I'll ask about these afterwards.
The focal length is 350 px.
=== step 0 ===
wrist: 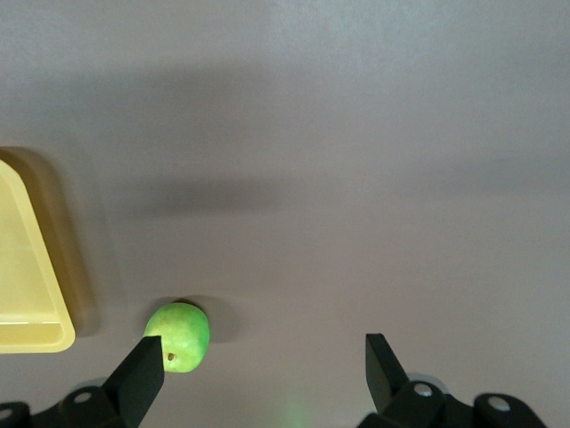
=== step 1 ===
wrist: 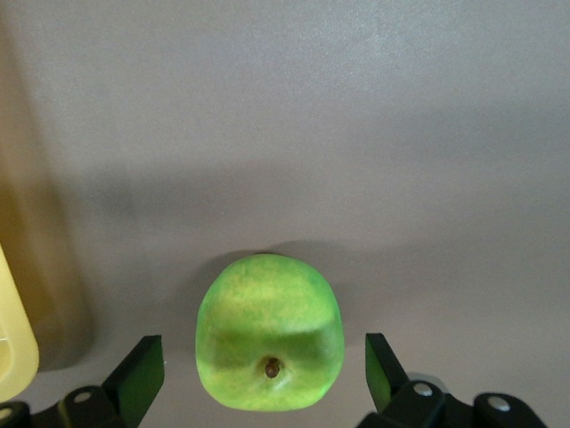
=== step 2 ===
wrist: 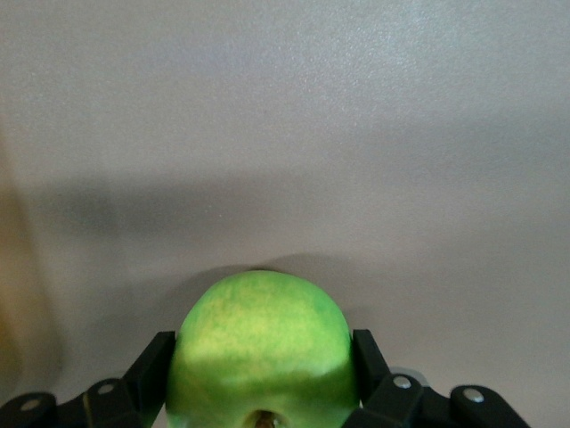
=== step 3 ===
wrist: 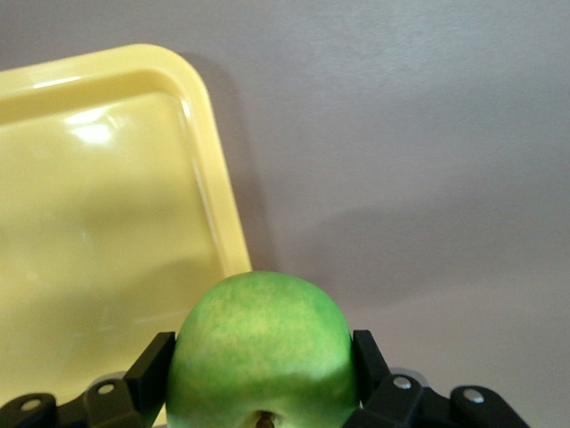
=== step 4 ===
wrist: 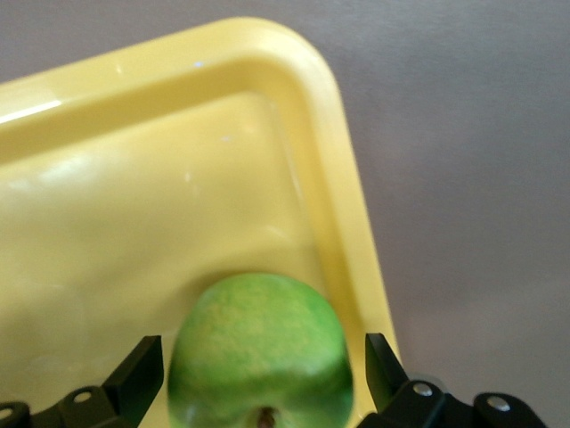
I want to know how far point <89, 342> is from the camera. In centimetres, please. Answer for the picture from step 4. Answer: 17.9cm
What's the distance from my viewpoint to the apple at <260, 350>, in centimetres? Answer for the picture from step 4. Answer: 12.1cm
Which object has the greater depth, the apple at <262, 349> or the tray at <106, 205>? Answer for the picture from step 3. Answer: the tray
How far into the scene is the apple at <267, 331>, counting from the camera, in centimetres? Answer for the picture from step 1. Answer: 15.3cm
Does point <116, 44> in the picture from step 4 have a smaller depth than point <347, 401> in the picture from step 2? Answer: no
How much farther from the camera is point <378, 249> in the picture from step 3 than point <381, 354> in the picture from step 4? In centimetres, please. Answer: 14.1cm
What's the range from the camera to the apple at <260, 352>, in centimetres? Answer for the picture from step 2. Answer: 11.5cm
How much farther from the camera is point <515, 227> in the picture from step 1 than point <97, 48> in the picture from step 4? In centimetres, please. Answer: 7.1cm
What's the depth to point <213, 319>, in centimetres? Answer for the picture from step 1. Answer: 15.9cm
